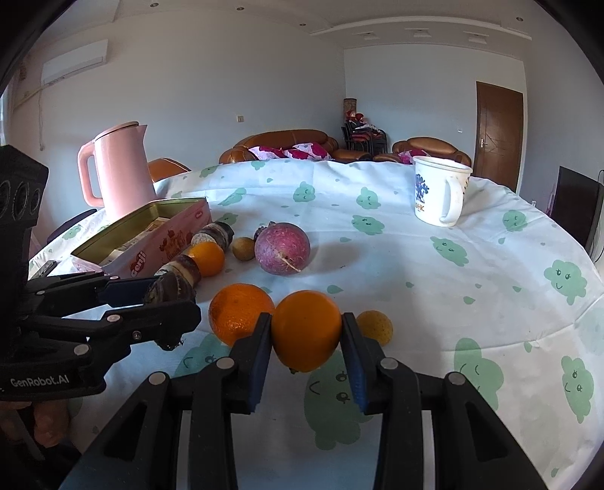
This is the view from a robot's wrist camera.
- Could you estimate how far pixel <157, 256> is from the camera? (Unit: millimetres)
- It's roughly 236 mm from the lens.
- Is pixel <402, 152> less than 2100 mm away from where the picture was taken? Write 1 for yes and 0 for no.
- 0
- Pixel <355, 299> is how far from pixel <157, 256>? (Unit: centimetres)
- Roughly 22.7 cm in a straight line.
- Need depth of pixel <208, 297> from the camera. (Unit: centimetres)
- Close to 20.1 cm.
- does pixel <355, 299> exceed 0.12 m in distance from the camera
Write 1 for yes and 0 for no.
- 1
